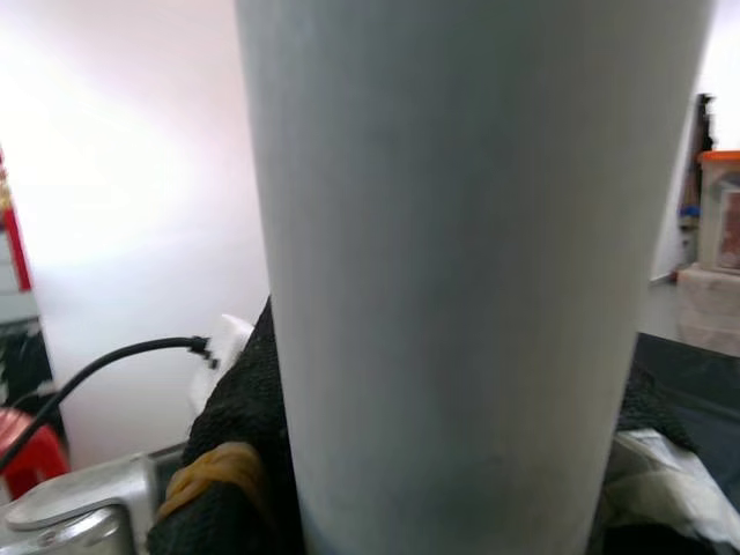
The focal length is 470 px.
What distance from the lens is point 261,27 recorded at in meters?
0.048

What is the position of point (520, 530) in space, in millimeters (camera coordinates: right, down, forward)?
(18, 32, 59)

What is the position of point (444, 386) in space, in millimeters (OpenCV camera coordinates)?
(8, 13, 52)

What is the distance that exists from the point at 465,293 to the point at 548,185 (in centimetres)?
1.3

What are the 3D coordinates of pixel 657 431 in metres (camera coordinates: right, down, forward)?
(0.038, 0.022, 0.063)

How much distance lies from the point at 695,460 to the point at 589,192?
1.65 inches

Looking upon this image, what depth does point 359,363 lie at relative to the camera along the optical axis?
0.053 meters

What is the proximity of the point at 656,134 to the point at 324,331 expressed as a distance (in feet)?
0.134

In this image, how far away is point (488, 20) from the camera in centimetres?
4.0

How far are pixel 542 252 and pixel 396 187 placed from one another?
0.053ft

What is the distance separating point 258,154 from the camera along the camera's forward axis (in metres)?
0.056

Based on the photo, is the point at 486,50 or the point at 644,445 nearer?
the point at 486,50

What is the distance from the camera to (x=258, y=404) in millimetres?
62

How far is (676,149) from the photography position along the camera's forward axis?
0.165ft

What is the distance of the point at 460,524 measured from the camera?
57 millimetres

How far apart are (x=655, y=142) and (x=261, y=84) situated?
0.137 ft

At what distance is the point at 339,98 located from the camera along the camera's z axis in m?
0.045

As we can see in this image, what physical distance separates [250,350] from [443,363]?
35 millimetres

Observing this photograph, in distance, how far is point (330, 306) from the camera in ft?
0.174
